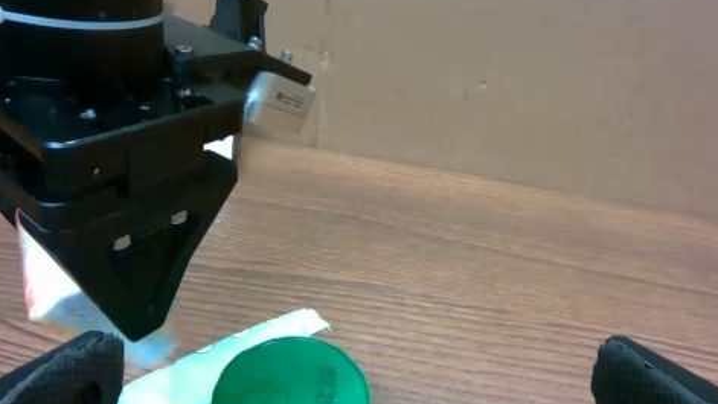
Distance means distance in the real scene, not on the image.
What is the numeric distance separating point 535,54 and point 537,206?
0.174 m

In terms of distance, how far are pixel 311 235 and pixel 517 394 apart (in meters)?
0.224

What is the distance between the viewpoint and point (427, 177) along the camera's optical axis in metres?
0.611

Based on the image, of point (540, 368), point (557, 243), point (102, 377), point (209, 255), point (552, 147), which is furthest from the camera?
point (552, 147)

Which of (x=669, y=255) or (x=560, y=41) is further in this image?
(x=560, y=41)

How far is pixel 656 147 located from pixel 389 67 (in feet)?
1.074

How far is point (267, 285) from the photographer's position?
0.398m

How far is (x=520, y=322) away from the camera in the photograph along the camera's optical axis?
1.289 feet

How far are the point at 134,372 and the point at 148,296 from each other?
151 mm

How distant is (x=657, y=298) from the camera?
0.440m

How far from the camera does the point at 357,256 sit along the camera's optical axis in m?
0.446

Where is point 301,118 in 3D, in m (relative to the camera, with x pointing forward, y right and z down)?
(0.229, -0.027, -0.039)

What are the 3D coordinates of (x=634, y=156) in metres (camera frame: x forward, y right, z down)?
(0.582, 0.328, -0.055)

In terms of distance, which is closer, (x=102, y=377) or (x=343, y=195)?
(x=102, y=377)

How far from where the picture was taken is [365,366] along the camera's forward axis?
336 mm

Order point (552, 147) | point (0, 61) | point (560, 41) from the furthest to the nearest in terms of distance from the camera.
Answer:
point (552, 147)
point (560, 41)
point (0, 61)

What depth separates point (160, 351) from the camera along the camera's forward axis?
327 millimetres

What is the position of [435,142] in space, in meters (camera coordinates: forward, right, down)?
(0.620, 0.096, -0.075)

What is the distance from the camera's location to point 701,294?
0.452 meters

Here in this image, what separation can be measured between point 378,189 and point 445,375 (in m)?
0.267

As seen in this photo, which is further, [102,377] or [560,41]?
[560,41]

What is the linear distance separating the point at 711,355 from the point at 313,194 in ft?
1.242

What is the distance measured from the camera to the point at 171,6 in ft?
1.998
